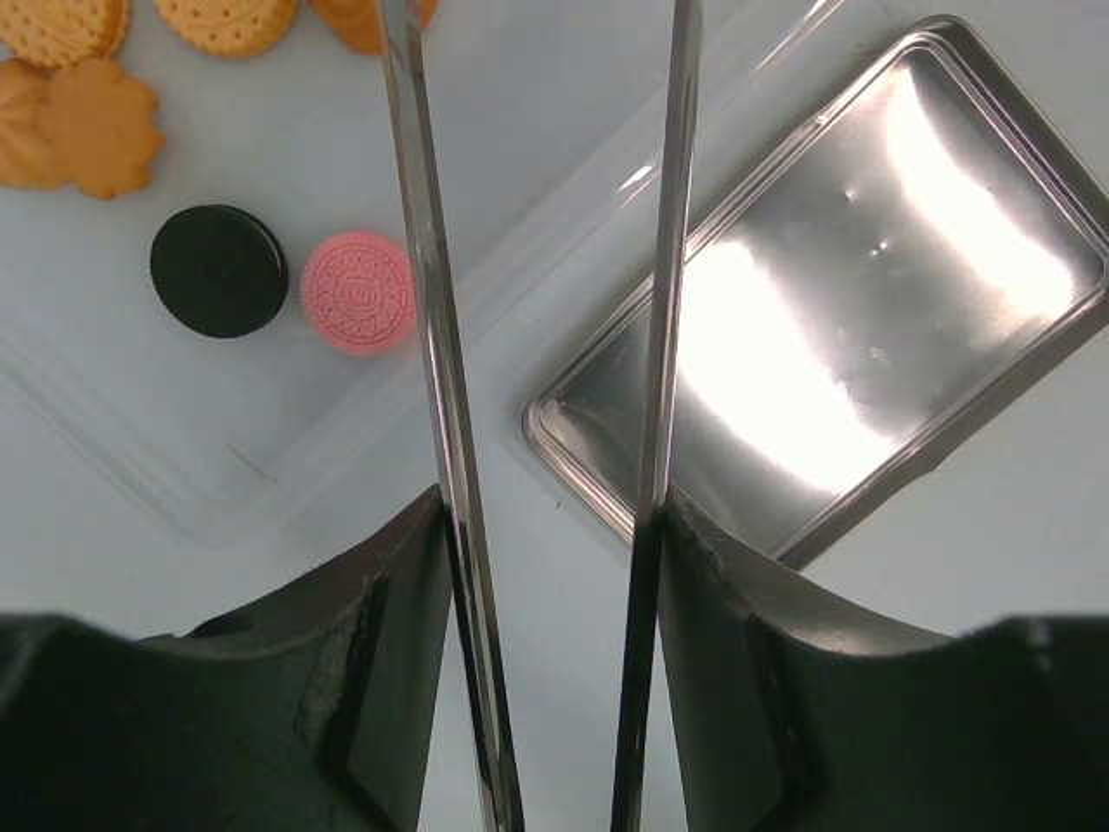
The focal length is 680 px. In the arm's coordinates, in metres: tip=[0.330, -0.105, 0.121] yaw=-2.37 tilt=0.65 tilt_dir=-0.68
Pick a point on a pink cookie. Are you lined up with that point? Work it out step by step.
Pink cookie: pixel (356, 285)
Where the gripper would land if lowered straight down: (581, 400)
Gap right in the picture ≈ -0.079 m
Gap up in the picture ≈ 0.043 m
Picture right, in the arm's axes = (cos(yaw), sin(yaw)) = (cos(-2.37), sin(-2.37)) = (-0.717, -0.697)
Picture up, in the arm's axes = (-sin(yaw), cos(yaw)) = (0.697, -0.717)
Move = gap right × picture right + gap up × picture up = -0.079 × (-0.717, -0.697) + 0.043 × (0.697, -0.717) = (0.087, 0.024) m
New position = tip + move = (0.330, -0.105) + (0.087, 0.024) = (0.417, -0.081) m
Length of the move = √(0.087² + 0.024²) = 0.090 m
Lined up (within 0.02 m)? 0.090 ≥ 0.02, so no
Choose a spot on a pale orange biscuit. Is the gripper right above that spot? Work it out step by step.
Pale orange biscuit: pixel (97, 113)
Where the gripper would land if lowered straight down: (581, 400)
Gap right in the picture ≈ -0.158 m
Gap up in the picture ≈ 0.100 m
Picture right, in the arm's axes = (cos(yaw), sin(yaw)) = (cos(-2.37), sin(-2.37)) = (-0.717, -0.697)
Picture up, in the arm's axes = (-sin(yaw), cos(yaw)) = (0.697, -0.717)
Move = gap right × picture right + gap up × picture up = -0.158 × (-0.717, -0.697) + 0.100 × (0.697, -0.717) = (0.183, 0.038) m
New position = tip + move = (0.330, -0.105) + (0.183, 0.038) = (0.513, -0.067) m
Length of the move = √(0.183² + 0.038²) = 0.187 m
Lined up (within 0.02 m)? 0.187 ≥ 0.02, so no
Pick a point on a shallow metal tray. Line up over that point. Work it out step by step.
Shallow metal tray: pixel (903, 267)
Where the gripper would land if lowered straight down: (581, 400)
Gap right in the picture ≈ 0.112 m
Gap up in the picture ≈ 0.048 m
Picture right, in the arm's axes = (cos(yaw), sin(yaw)) = (cos(-2.37), sin(-2.37)) = (-0.717, -0.697)
Picture up, in the arm's axes = (-sin(yaw), cos(yaw)) = (0.697, -0.717)
Move = gap right × picture right + gap up × picture up = 0.112 × (-0.717, -0.697) + 0.048 × (0.697, -0.717) = (-0.047, -0.112) m
New position = tip + move = (0.330, -0.105) + (-0.047, -0.112) = (0.283, -0.217) m
Length of the move = √((-0.047)² + (-0.112)²) = 0.121 m
Lined up before the move (within 0.02 m)? 0.121 ≥ 0.02, so no
